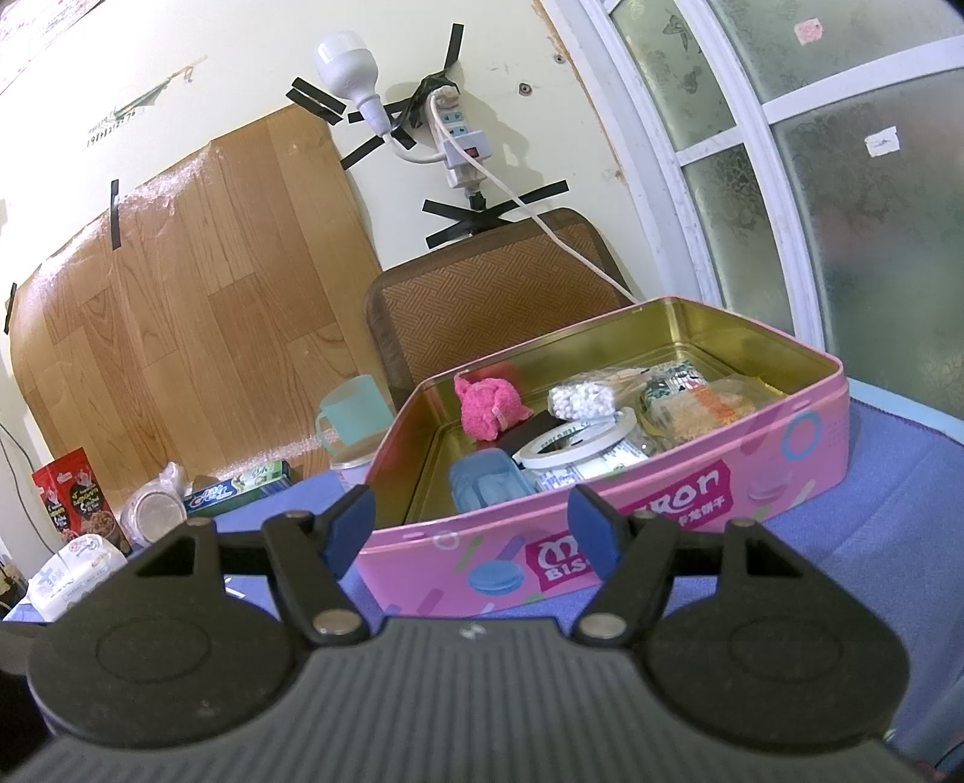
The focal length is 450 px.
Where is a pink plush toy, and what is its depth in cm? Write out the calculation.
Pixel: (493, 406)
Opposite edges: (461, 417), (511, 384)
Size in pixels = sqrt((511 - 461)^2 + (417 - 384)^2) = 60 px
Real size ≈ 6.0 cm
Depth = focal length * real size / size in pixels = 450 * 6.0 / 60 = 45.0 cm
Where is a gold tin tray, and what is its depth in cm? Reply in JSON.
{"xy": [426, 438], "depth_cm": 45.8}
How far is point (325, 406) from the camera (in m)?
0.560
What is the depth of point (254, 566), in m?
0.080
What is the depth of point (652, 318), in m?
0.465
